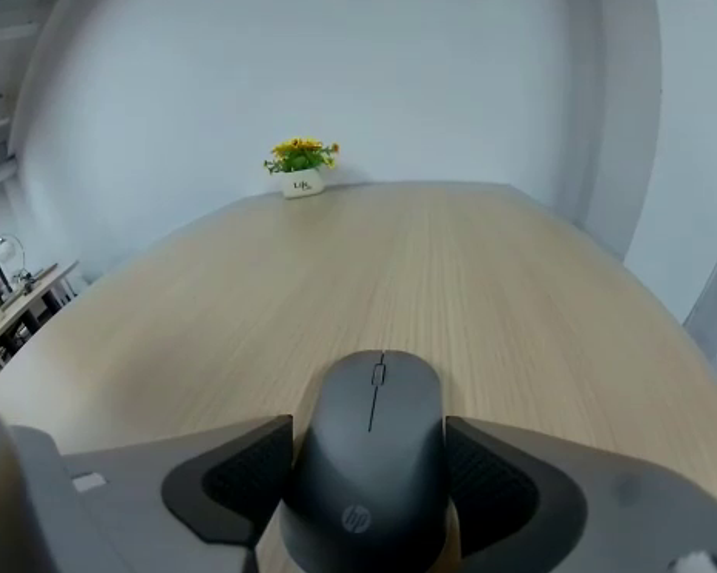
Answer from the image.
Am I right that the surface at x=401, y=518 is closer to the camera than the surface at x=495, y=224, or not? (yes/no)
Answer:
yes
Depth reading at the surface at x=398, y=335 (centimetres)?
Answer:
15.4 cm
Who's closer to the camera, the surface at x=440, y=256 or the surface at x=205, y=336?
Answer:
the surface at x=205, y=336
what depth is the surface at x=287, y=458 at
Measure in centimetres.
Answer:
7.6 cm
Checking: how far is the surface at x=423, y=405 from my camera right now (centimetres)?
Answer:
8.7 cm
